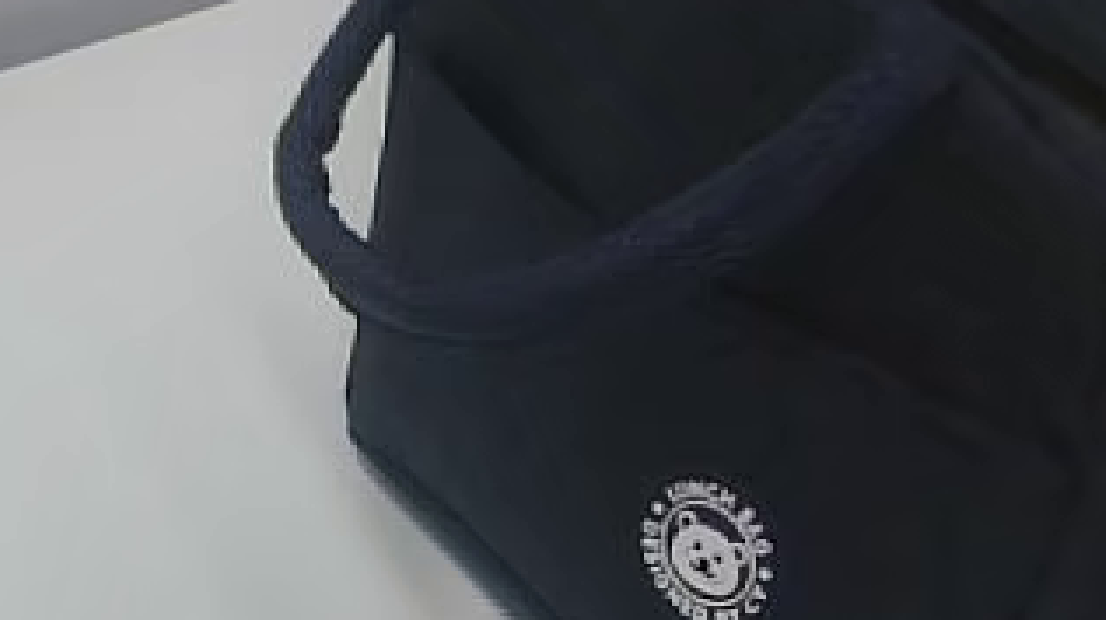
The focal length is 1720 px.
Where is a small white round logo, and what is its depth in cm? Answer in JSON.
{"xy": [708, 548], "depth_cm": 37.4}
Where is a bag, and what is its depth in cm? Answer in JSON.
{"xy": [873, 222], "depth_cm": 30.0}
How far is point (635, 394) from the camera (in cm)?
36.5
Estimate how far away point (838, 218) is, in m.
0.30
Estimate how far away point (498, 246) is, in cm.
36.3
